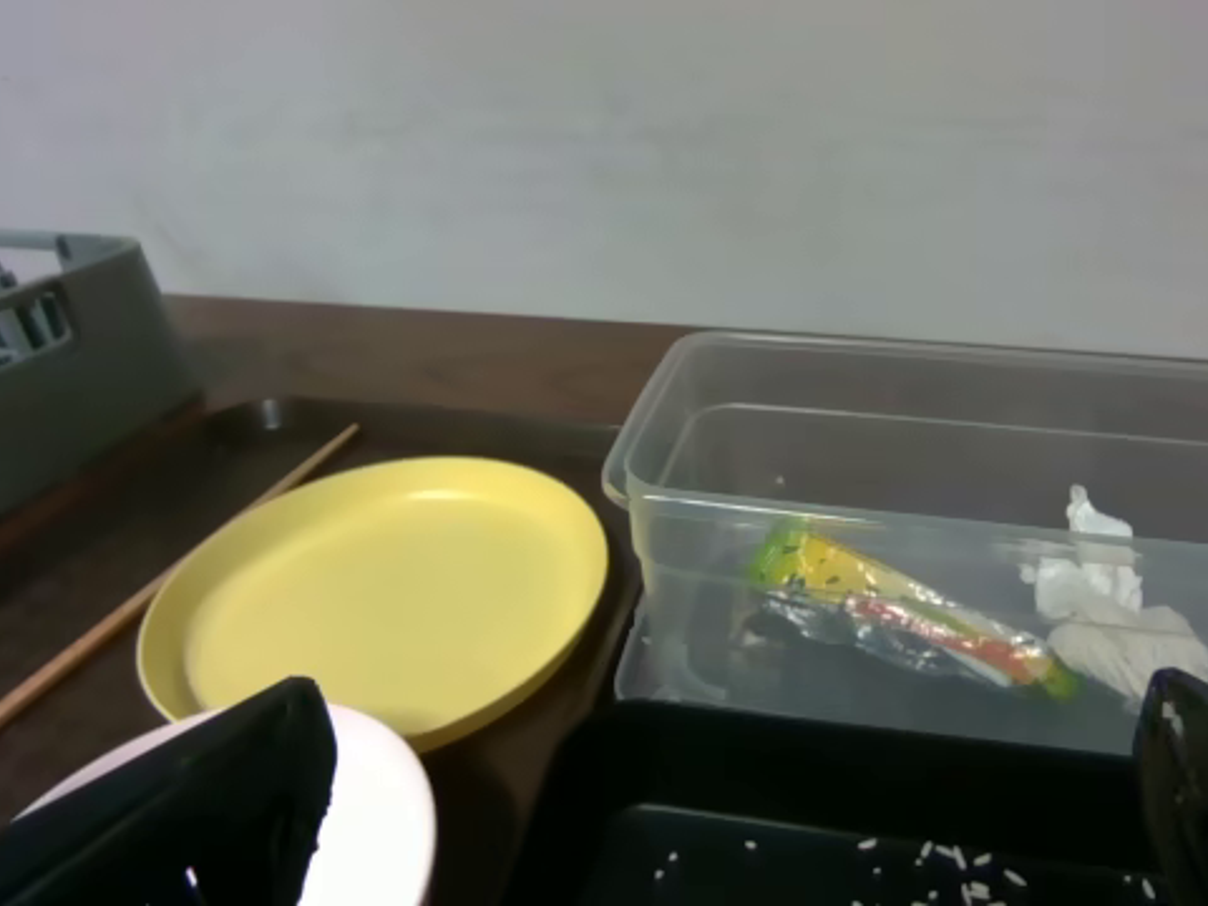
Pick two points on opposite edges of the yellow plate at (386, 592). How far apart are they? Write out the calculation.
Actual size ≈ 18.3 cm
Edge pixels: (172, 570), (589, 620)
Apparent size = √((589 - 172)² + (620 - 570)²) = 420 px
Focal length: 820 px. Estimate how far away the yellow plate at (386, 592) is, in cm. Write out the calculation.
Depth = focal length · actual size / apparent size = 820 · 18.3 / 420 = 35.7 cm
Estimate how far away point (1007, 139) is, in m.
0.522
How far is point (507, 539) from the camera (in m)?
0.389
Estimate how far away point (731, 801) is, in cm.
26.3
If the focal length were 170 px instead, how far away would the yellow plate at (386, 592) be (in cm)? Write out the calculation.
Depth = focal length · actual size / apparent size = 170 · 18.3 / 420 = 7.4 cm
